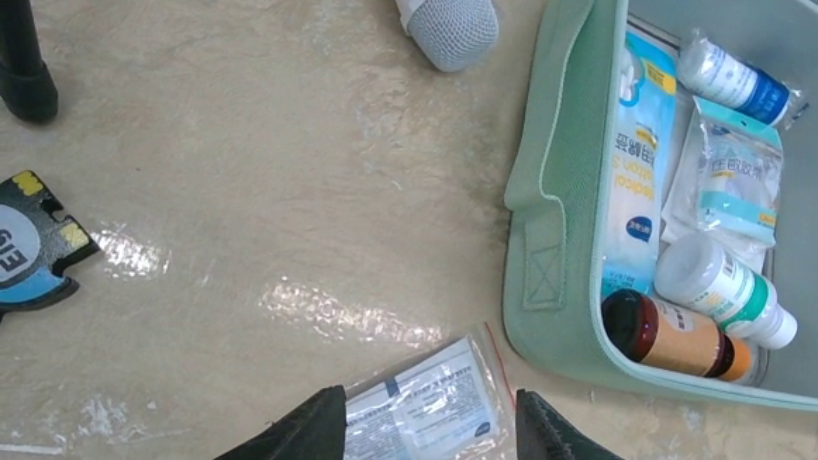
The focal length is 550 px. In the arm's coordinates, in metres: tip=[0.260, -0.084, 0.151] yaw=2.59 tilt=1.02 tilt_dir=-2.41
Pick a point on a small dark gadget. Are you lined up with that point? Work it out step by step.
Small dark gadget: pixel (31, 241)
Going straight down, the gripper lands at: (324, 386)
Offset right in the picture ≈ -0.119 m
Offset up in the picture ≈ 0.057 m
Picture right, in the arm's axes = (cos(yaw), sin(yaw)) = (cos(2.59), sin(2.59)) = (-0.852, 0.524)
Picture up, in the arm's axes = (-sin(yaw), cos(yaw)) = (-0.524, -0.852)
Move = offset right * picture right + offset up * picture up = -0.119 * (-0.852, 0.524) + 0.057 * (-0.524, -0.852) = (0.072, -0.111) m
New position = tip + move = (0.260, -0.084) + (0.072, -0.111) = (0.332, -0.195) m
Distance to move = sqrt(0.072^2 + (-0.111)^2) = 0.132 m
Lined up (within 0.02 m)? 0.132 >= 0.02, so no
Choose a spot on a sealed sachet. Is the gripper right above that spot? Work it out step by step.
Sealed sachet: pixel (732, 177)
Going straight down, the gripper lands at: (324, 386)
Offset right in the picture ≈ 0.247 m
Offset up in the picture ≈ 0.131 m
Picture right, in the arm's axes = (cos(yaw), sin(yaw)) = (cos(2.59), sin(2.59)) = (-0.852, 0.524)
Picture up, in the arm's axes = (-sin(yaw), cos(yaw)) = (-0.524, -0.852)
Move = offset right * picture right + offset up * picture up = 0.247 * (-0.852, 0.524) + 0.131 * (-0.524, -0.852) = (-0.279, 0.018) m
New position = tip + move = (0.260, -0.084) + (-0.279, 0.018) = (-0.019, -0.066) m
Distance to move = sqrt((-0.279)^2 + 0.018^2) = 0.280 m
Lined up (within 0.02 m)? 0.280 >= 0.02, so no
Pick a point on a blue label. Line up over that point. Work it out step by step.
Blue label: pixel (766, 97)
Going straight down, the gripper lands at: (324, 386)
Offset right in the picture ≈ 0.290 m
Offset up in the picture ≈ 0.197 m
Picture right, in the arm's axes = (cos(yaw), sin(yaw)) = (cos(2.59), sin(2.59)) = (-0.852, 0.524)
Picture up, in the arm's axes = (-sin(yaw), cos(yaw)) = (-0.524, -0.852)
Move = offset right * picture right + offset up * picture up = 0.290 * (-0.852, 0.524) + 0.197 * (-0.524, -0.852) = (-0.350, -0.016) m
New position = tip + move = (0.260, -0.084) + (-0.350, -0.016) = (-0.090, -0.100) m
Distance to move = sqrt((-0.350)^2 + (-0.016)^2) = 0.350 m
Lined up already (within 0.02 m)? 0.350 >= 0.02, so no
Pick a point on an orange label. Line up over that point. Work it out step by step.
Orange label: pixel (673, 339)
Going straight down, the gripper lands at: (324, 386)
Offset right in the picture ≈ 0.180 m
Offset up in the picture ≈ 0.025 m
Picture right, in the arm's axes = (cos(yaw), sin(yaw)) = (cos(2.59), sin(2.59)) = (-0.852, 0.524)
Picture up, in the arm's axes = (-sin(yaw), cos(yaw)) = (-0.524, -0.852)
Move = offset right * picture right + offset up * picture up = 0.180 * (-0.852, 0.524) + 0.025 * (-0.524, -0.852) = (-0.166, 0.073) m
New position = tip + move = (0.260, -0.084) + (-0.166, 0.073) = (0.094, -0.011) m
Distance to move = sqrt((-0.166)^2 + 0.073^2) = 0.181 m
Lined up already (within 0.02 m)? 0.181 >= 0.02, so no
